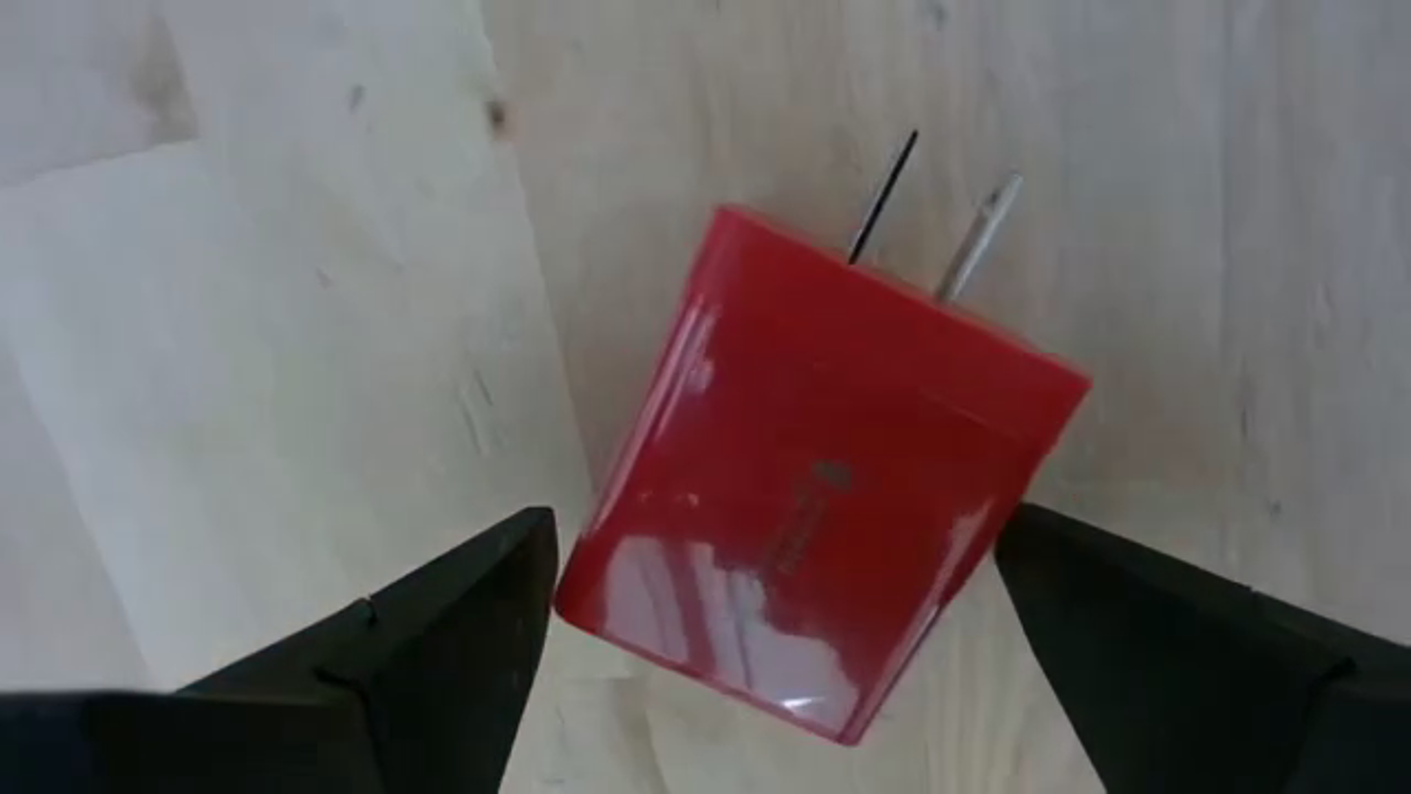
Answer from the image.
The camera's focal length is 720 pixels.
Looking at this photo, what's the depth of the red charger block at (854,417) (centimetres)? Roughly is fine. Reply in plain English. It's roughly 9 centimetres from the lens.
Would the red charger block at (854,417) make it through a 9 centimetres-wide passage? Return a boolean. true
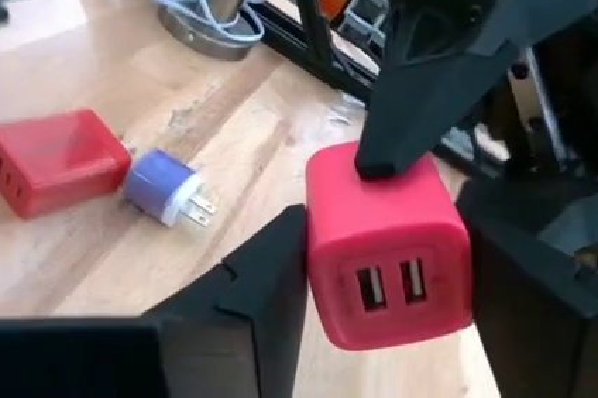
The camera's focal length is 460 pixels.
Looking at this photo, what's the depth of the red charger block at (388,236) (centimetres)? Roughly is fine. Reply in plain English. It's roughly 8 centimetres from the lens.
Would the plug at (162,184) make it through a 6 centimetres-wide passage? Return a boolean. true
